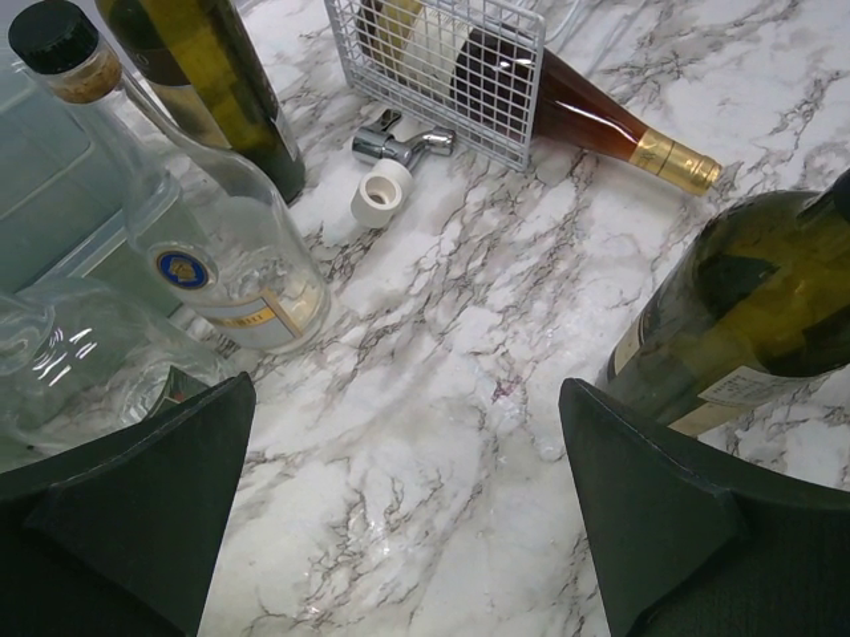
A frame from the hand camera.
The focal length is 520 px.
Q: Looking at the gripper, is the wine bottle located at x=748, y=319 off to its left or its right? Answer in a sentence.
A: To reach the wine bottle located at x=748, y=319, the hand has to go right.
Q: Along the viewing direction, how far away is the white cap? Answer in a sentence.
A: Looking through the camera, the white cap is about 41.4 centimetres away.
Q: How far do I need to slide sideways to line up with the white cap? Answer in a sentence.
A: The left-right offset of the white cap with respect to the end effector is 3.1 centimetres left.
Q: What distance along the pointing axis separates the jaws from the wine bottle located at x=748, y=319? Answer in a sentence.
A: For the fingertips to be even with the wine bottle located at x=748, y=319, the arm must advance 4.2 centimetres.
